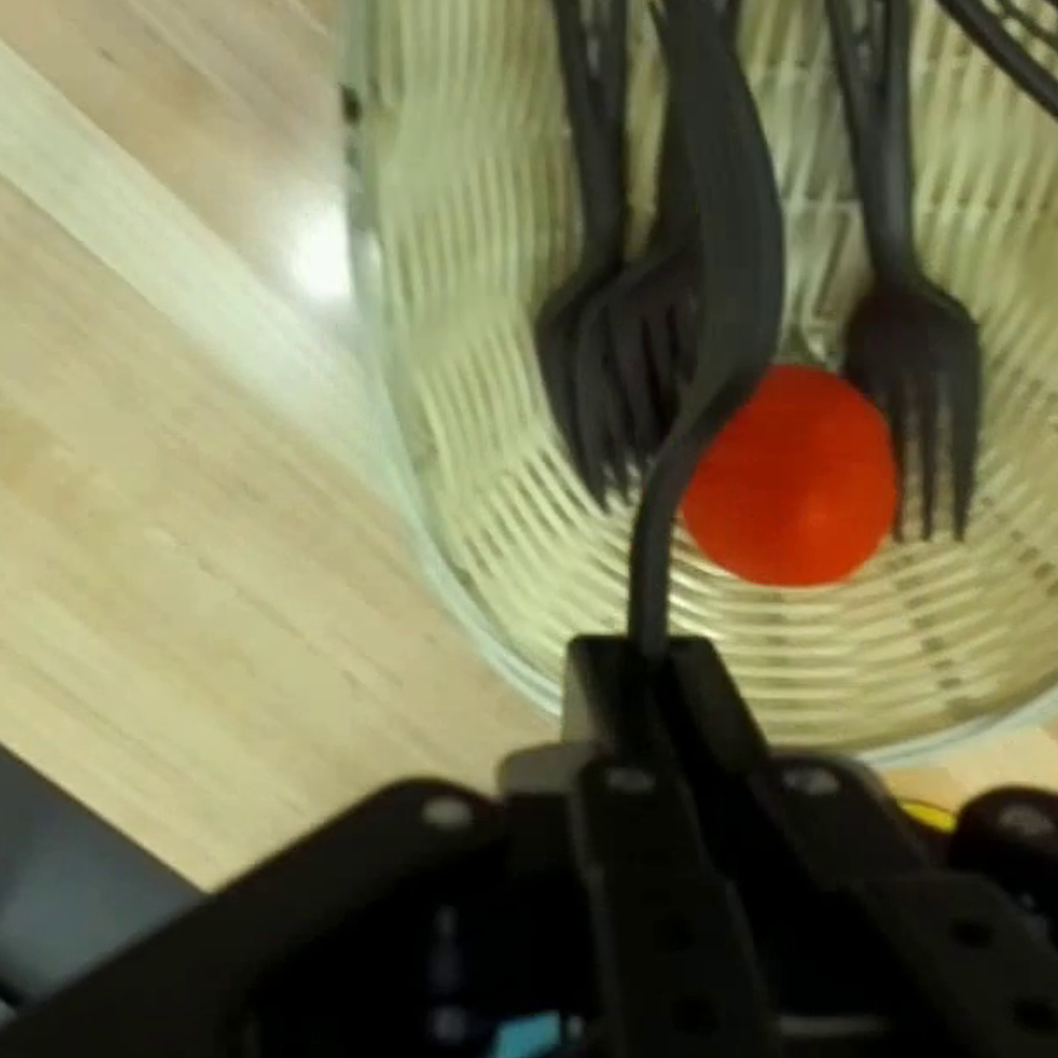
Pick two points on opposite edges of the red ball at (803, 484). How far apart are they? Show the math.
True size ≈ 4.3 cm
Endpoints: (732, 574), (869, 402)
Size in the image = √((869 − 732)² + (574 − 402)²) = 220 px
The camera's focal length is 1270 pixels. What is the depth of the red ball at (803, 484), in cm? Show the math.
Depth = focal length × true size / size in the image = 1270 × 4.3 / 220 = 24.8 cm
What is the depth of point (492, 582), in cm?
26.1
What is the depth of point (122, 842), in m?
2.12
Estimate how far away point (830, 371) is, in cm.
26.0
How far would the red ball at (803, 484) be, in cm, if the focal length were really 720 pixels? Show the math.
Depth = focal length × true size / size in the image = 720 × 4.3 / 220 = 14.1 cm
